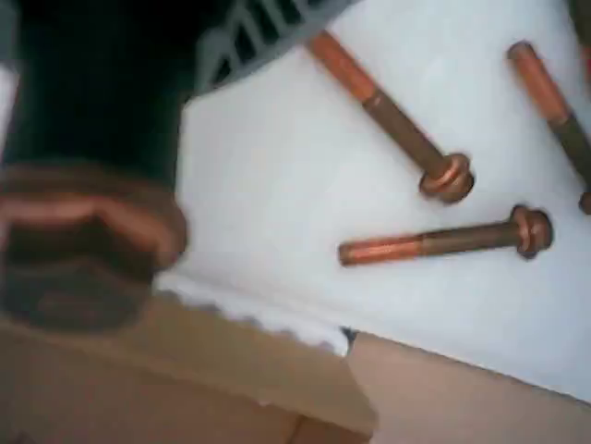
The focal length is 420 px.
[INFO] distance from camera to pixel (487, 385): 232mm
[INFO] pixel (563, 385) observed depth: 227mm
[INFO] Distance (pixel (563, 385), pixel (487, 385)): 41mm
